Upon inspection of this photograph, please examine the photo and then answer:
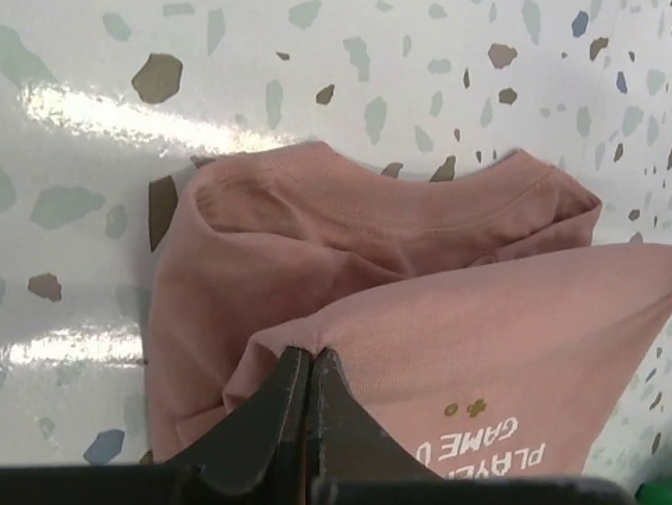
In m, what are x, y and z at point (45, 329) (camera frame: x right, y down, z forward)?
(-0.097, 0.026, 0.181)

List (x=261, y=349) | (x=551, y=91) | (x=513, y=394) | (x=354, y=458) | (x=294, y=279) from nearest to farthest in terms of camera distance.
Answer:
(x=354, y=458)
(x=261, y=349)
(x=294, y=279)
(x=513, y=394)
(x=551, y=91)

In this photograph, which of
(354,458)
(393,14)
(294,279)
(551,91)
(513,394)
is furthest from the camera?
(551,91)

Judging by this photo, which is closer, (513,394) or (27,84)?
(27,84)

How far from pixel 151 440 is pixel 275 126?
131 mm

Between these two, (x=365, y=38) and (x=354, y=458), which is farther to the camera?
(x=365, y=38)

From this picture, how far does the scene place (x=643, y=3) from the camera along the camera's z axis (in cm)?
33.0

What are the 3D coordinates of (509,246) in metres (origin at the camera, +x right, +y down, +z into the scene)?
(0.091, -0.003, 0.284)

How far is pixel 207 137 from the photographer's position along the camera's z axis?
0.20 metres

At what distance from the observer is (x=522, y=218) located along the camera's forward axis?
0.29 metres

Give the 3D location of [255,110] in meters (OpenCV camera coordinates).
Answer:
(-0.030, -0.053, 0.208)

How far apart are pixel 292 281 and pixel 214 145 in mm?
58

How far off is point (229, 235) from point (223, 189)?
0.72 inches

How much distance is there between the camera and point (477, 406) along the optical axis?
25.5cm

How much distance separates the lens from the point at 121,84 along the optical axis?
181mm

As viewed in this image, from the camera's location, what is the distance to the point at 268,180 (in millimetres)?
209

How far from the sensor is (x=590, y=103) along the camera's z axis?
12.62 inches

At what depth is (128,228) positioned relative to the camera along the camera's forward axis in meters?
0.19

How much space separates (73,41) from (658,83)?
35.2cm

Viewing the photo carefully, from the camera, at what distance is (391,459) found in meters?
0.08

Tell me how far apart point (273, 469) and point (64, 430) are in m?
0.15

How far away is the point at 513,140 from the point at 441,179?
5.4cm

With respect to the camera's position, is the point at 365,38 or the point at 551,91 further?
the point at 551,91
